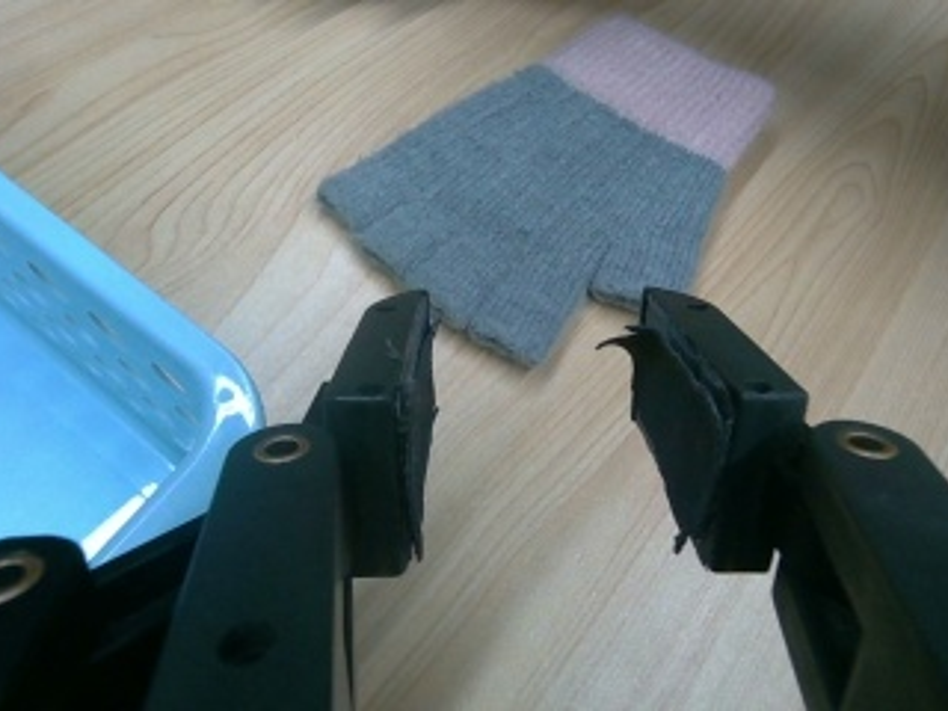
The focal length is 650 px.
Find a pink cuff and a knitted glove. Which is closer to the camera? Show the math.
Pink cuff: pixel (697, 102), depth ≈ 24.4 cm
Knitted glove: pixel (537, 199), depth ≈ 21.5 cm
Comparison: 21.5 < 24.4
Closer to the camera: knitted glove
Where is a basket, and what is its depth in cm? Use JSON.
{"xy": [60, 407], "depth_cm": 16.6}
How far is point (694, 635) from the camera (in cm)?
16.3
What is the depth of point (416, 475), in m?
0.089
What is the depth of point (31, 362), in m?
0.170
